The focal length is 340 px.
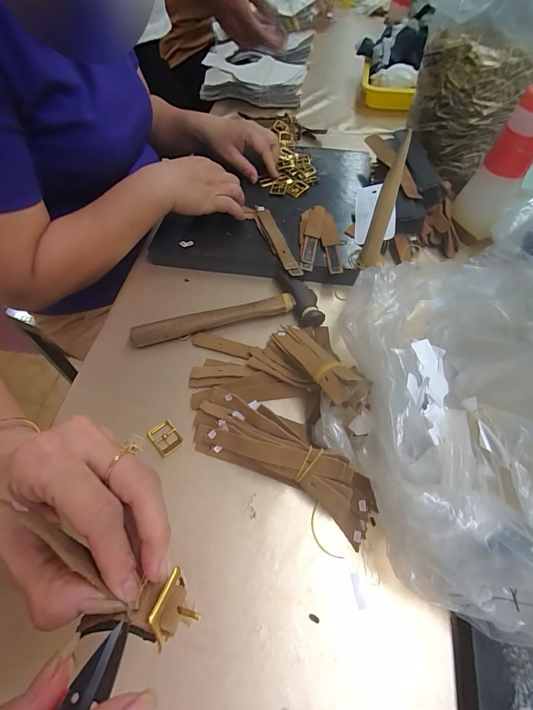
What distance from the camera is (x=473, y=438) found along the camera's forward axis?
0.278 meters

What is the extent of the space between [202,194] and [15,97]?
0.631 feet

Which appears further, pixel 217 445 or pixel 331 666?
pixel 217 445

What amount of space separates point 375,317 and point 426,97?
0.421m

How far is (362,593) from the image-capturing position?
0.258 m

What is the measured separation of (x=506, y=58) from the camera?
0.424 m

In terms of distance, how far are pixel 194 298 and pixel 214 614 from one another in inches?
12.96

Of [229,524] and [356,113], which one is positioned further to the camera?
[356,113]

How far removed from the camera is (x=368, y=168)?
0.558 meters

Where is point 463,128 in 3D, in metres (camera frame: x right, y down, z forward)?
(0.280, -0.323, 0.480)

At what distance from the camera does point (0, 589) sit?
0.277 meters

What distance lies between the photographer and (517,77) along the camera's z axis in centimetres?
43.9

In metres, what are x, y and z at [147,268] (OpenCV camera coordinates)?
(-0.157, -0.114, 0.445)

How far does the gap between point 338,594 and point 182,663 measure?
12.0 centimetres

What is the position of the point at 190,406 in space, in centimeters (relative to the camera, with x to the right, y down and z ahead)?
(-7.8, 5.3, 34.3)

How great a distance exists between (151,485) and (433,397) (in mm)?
264

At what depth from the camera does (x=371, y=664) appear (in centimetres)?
23.5

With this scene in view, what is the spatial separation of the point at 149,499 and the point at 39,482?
0.046m

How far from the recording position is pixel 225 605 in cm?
25.3

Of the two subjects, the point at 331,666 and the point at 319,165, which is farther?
the point at 319,165

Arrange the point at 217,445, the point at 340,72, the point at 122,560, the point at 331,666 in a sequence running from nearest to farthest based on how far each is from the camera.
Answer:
the point at 122,560, the point at 331,666, the point at 217,445, the point at 340,72

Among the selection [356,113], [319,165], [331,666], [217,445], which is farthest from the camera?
[356,113]

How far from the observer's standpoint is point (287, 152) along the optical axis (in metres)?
0.545
